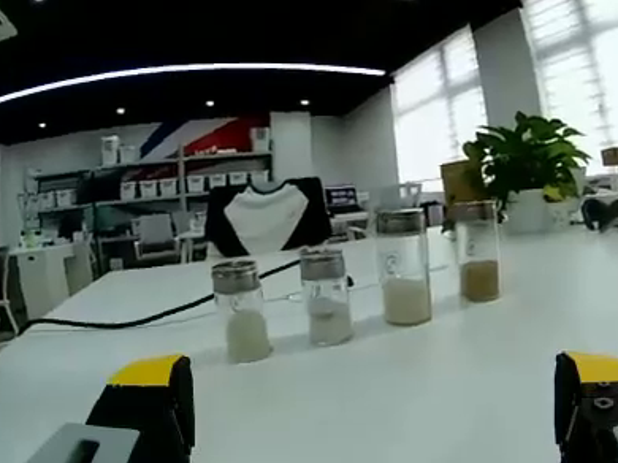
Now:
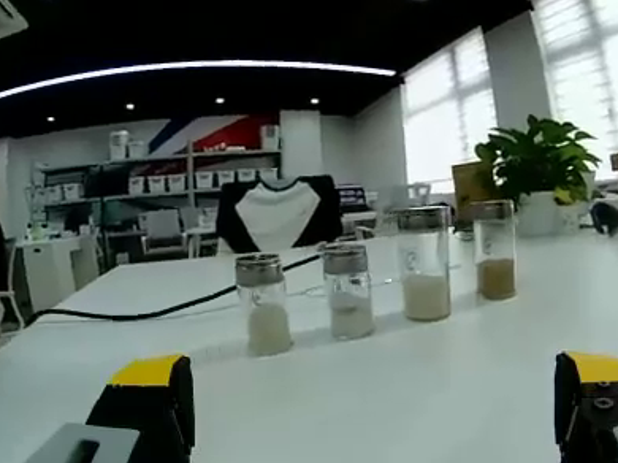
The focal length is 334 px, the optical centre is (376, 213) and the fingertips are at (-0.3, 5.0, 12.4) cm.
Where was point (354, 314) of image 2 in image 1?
[332, 320]
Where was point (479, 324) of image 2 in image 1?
[462, 327]
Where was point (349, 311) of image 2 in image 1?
[327, 317]
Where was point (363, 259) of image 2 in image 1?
[340, 264]
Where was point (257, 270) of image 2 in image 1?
[234, 277]
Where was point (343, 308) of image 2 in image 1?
[321, 314]
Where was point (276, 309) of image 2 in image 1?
[254, 316]
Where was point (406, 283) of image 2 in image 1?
[386, 286]
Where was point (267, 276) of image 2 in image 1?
[243, 283]
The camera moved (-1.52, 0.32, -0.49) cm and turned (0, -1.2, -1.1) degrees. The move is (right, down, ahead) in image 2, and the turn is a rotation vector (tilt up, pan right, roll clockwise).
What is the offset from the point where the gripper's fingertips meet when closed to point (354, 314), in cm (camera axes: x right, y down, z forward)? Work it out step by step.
Same point in image 1: (332, 320)
Lens distortion: small
With the camera's turn undone = (332, 320) rotated by (0, 1.2, 1.1) degrees = (337, 319)
Shift in x = 337 - 354 = -17 px
Pixels from centre = 337 - 376 = -39 px
Depth = (focal length * move right - pixels from centre * move ahead) / shift = (334 * (-1.52) - (-39) * (-0.49)) / (-17) = (-507.68 - 19.11) / (-17) = -526.79 / (-17) = 31.0 cm
Right of the camera ≈ -2.2 cm
Down from the camera ≈ 9.7 cm
From the fingertips = (right, down, depth) - fingertips = (-2.2, 9.7, 31.0) - (-0.3, 5.0, 12.4) = (-1.9, 4.7, 18.6) cm
Between the fingers? no
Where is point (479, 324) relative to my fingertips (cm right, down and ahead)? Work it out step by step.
Same point in image 1: (462, 327)
Lens distortion: too large to triangulate
Depth by eye ≈ 32.3 cm
Right of the camera ≈ 10.7 cm
Down from the camera ≈ 11.5 cm
From the fingertips = (right, down, depth) - fingertips = (10.7, 11.5, 32.3) - (-0.3, 5.0, 12.4) = (11.0, 6.5, 19.9) cm
Between the fingers? no
